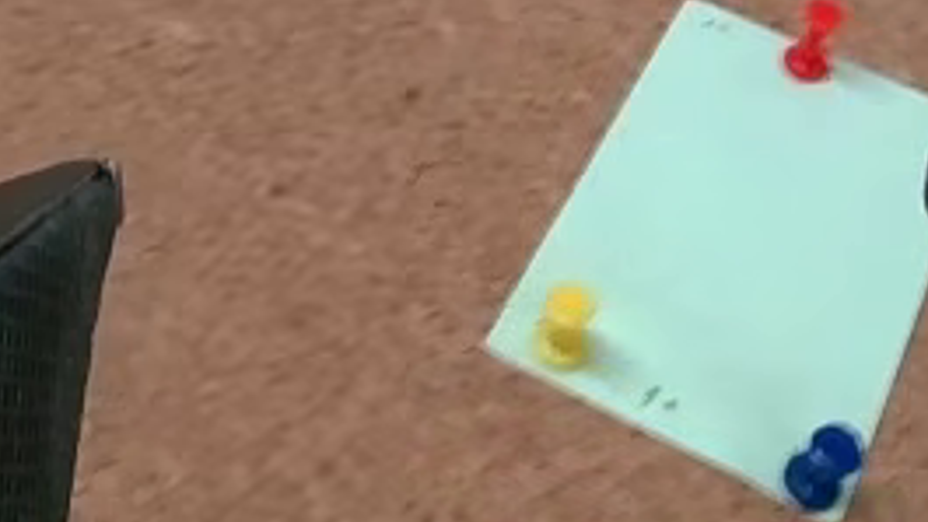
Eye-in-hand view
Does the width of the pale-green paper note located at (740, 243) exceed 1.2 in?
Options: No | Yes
Yes

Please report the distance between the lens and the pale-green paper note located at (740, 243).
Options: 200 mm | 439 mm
200 mm

